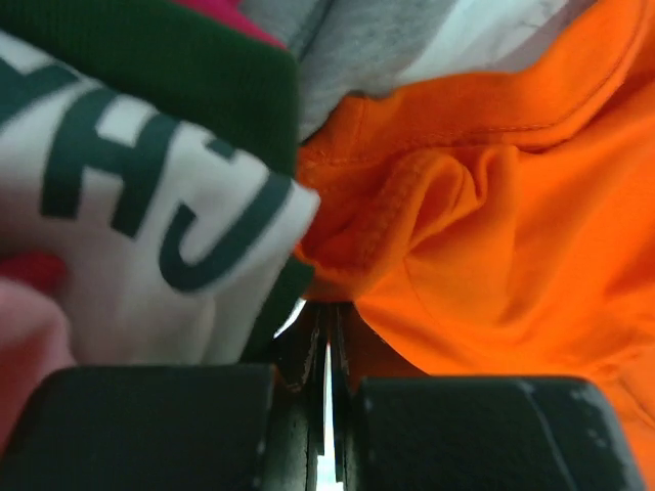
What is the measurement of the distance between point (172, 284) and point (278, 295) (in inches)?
0.93

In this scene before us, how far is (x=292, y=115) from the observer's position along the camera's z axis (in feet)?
0.244

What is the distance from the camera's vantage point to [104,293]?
6.1cm

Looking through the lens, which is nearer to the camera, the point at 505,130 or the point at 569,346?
the point at 505,130

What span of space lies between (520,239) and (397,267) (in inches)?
2.22

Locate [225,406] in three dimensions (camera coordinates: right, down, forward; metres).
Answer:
(-0.009, 0.013, 0.032)

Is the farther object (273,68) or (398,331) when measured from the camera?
(398,331)

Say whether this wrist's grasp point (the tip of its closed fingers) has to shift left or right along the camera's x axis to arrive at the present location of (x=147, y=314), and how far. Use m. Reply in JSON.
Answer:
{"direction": "left", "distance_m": 0.027}

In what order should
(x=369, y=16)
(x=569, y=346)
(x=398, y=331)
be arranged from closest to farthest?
(x=369, y=16), (x=398, y=331), (x=569, y=346)

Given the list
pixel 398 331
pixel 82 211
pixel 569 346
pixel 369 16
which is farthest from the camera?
pixel 569 346

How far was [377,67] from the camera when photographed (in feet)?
0.332

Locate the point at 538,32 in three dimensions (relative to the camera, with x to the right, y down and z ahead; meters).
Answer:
(0.067, -0.071, 0.130)

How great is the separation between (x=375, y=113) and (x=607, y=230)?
113 mm

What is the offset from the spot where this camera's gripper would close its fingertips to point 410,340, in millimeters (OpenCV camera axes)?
(31, 17, 4)

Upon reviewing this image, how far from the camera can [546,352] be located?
180 mm

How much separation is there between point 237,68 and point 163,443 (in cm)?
5.8

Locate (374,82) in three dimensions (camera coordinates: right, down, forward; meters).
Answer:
(0.011, -0.045, 0.108)

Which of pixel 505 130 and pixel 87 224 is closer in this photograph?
pixel 87 224

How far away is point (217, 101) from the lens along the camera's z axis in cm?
6.7

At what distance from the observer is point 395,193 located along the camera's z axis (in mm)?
125

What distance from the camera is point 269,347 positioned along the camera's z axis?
89 millimetres

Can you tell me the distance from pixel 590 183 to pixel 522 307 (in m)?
0.054

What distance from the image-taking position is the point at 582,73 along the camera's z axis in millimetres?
136

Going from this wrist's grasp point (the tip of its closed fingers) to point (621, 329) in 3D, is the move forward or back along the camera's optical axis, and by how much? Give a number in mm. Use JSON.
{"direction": "forward", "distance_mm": 35}

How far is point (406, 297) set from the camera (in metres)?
0.145

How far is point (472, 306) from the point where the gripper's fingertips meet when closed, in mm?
55
